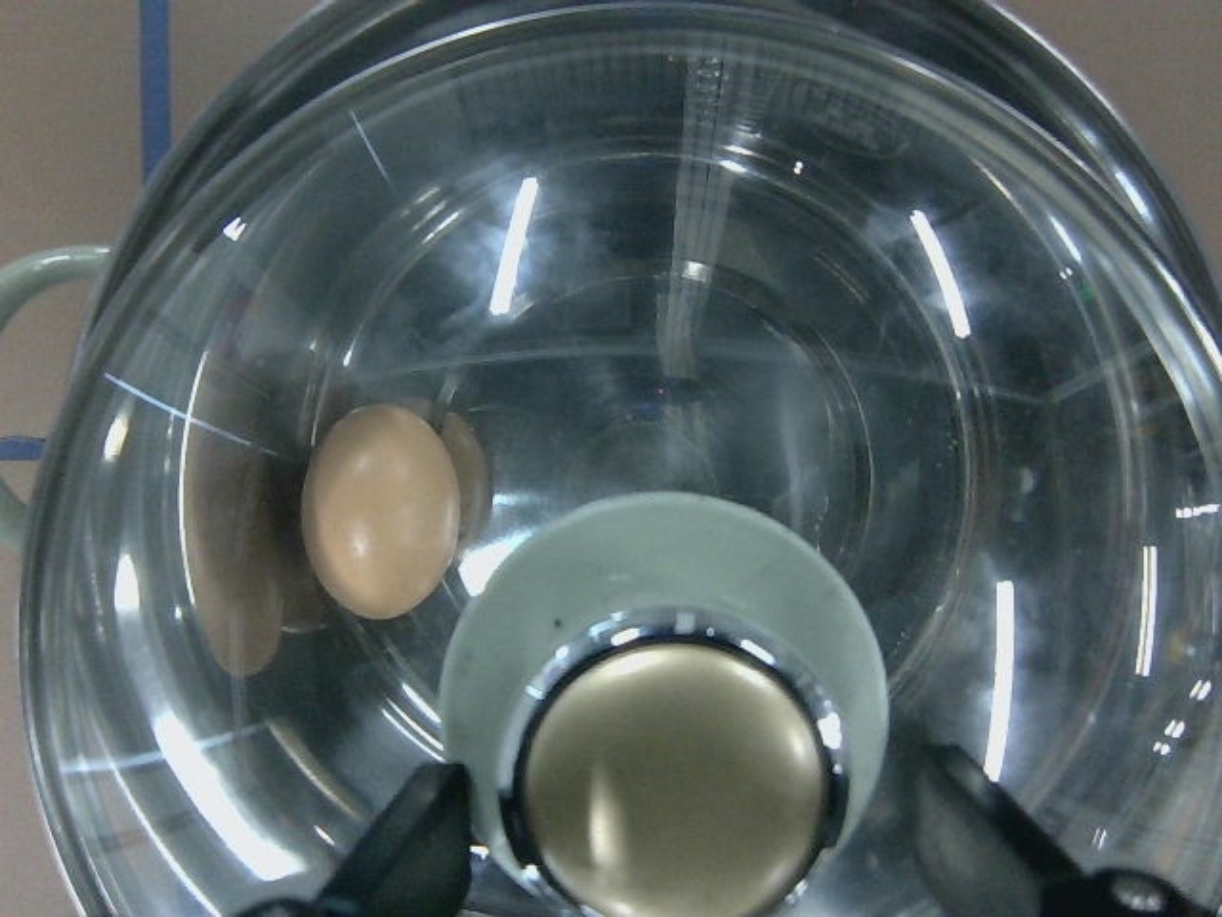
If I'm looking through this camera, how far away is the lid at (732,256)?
about 25.3 cm
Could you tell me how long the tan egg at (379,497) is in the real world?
about 5.6 cm
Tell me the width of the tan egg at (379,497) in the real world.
about 4.0 cm
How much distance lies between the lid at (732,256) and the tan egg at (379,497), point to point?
about 11.9 cm
